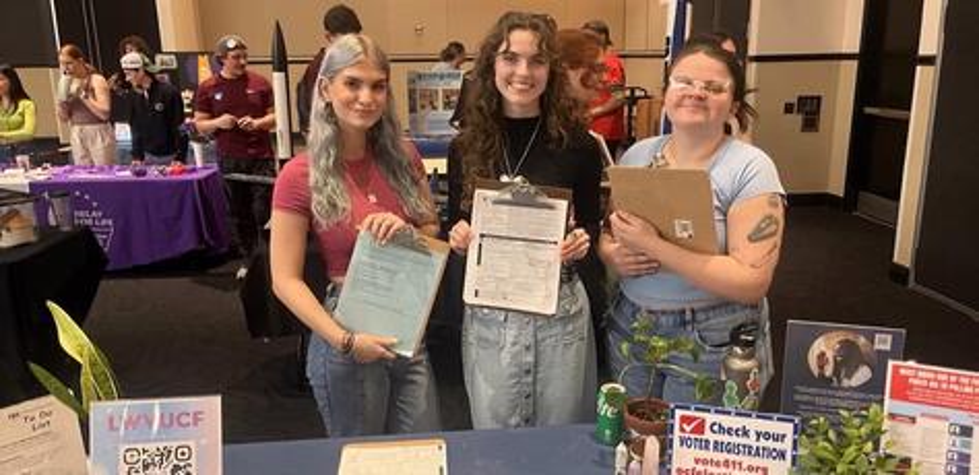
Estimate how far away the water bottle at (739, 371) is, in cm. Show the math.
Opposite edges: (743, 323), (742, 408)
Actual size ≈ 13.6 cm
Size in pixels = √((743 - 742)² + (408 - 323)²) = 85 px
Focal length ≈ 780 px
Depth = focal length · actual size / size in pixels = 780 · 13.6 / 85 = 124.8 cm
